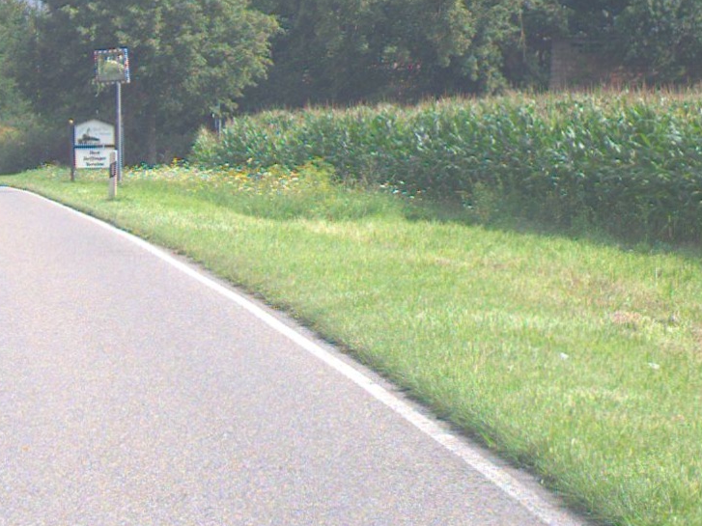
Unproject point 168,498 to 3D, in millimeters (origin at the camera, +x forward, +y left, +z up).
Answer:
(13922, 767, -983)

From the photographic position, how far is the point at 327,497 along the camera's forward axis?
14039 mm

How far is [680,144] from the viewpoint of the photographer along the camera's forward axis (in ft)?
144

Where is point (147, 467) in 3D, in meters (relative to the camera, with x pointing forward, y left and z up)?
(15.06, 0.93, -0.93)

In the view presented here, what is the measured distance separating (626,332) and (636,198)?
74.0ft

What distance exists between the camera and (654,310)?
89.4 feet

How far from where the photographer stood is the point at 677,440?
15.5m

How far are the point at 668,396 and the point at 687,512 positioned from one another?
5929 millimetres

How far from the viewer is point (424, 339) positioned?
74.9 feet

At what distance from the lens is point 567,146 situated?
51.7 metres

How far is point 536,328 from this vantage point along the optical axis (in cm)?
2390

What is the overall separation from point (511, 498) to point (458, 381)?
15.6 ft

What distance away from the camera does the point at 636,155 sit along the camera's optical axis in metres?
46.8

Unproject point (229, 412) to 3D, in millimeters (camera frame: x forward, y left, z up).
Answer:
(18124, 664, -816)

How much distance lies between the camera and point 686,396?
18686 mm

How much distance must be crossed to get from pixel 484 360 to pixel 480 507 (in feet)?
23.7

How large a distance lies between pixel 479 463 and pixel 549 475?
69cm
